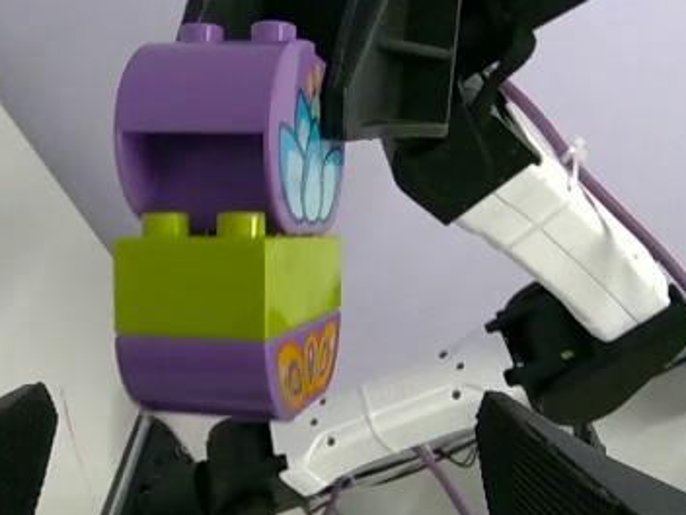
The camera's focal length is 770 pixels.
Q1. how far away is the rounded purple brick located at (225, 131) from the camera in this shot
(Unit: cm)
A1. 13.9 centimeters.

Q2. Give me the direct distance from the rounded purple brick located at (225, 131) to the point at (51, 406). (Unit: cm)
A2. 6.6 centimeters.

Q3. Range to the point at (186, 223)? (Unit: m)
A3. 0.147 meters.

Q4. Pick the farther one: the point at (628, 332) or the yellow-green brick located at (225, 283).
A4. The point at (628, 332).

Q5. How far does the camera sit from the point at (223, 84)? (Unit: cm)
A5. 14.1 centimeters.

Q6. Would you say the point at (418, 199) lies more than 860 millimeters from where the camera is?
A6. No.

